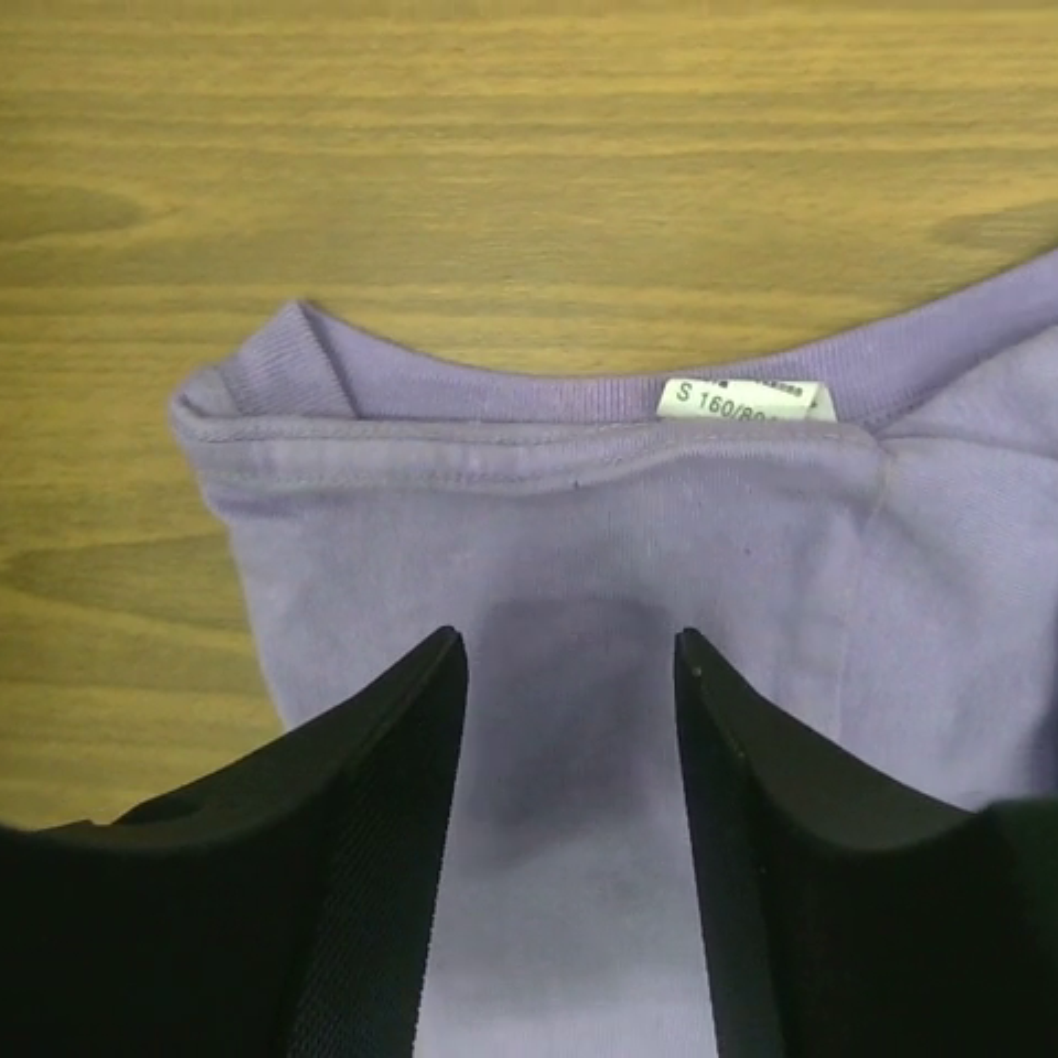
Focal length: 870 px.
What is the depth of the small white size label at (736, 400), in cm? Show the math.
Real size: about 3.0 cm
Endpoints: (660, 400), (832, 400)
Size in the image = 832 - 660 = 172 px
Distance = focal length * real size / size in the image = 870 * 3.0 / 172 = 15.2 cm
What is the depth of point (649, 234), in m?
0.153
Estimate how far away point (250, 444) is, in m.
0.155
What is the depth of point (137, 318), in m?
0.165
